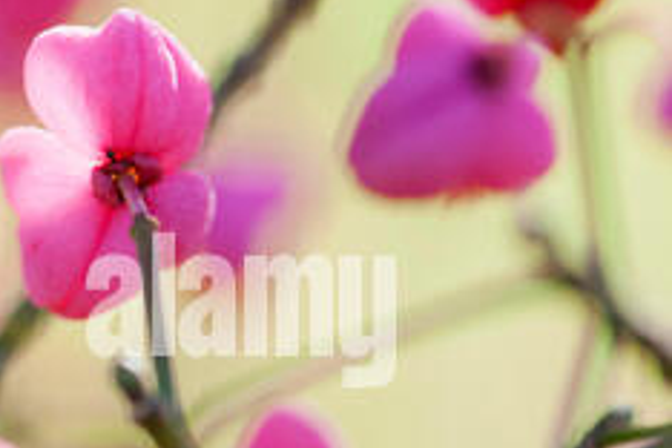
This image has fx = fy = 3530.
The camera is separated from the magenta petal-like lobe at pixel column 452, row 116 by 18.3 centimeters.
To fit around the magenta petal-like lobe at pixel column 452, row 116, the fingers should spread 1.1 centimeters.
